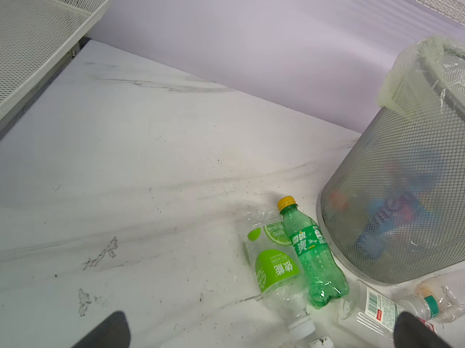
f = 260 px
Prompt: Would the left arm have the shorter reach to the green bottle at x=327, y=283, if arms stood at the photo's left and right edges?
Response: no

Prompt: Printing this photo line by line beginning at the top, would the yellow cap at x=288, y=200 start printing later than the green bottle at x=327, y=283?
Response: no

